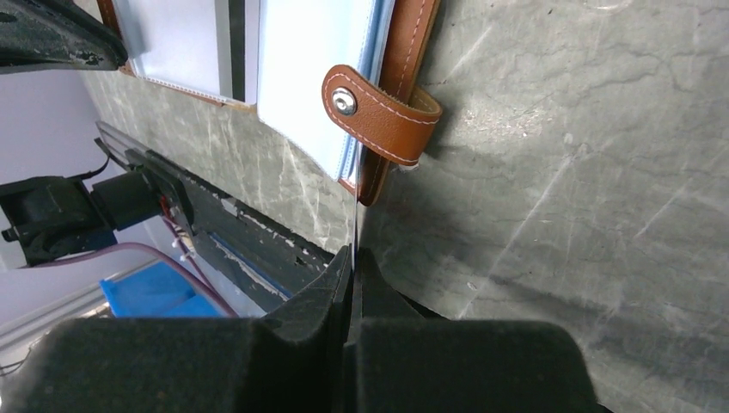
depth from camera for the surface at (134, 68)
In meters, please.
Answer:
0.179 metres
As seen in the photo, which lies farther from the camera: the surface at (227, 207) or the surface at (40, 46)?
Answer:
the surface at (227, 207)
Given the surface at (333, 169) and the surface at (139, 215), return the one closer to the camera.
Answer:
the surface at (333, 169)
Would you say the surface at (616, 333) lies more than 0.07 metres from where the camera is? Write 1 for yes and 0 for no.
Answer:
1
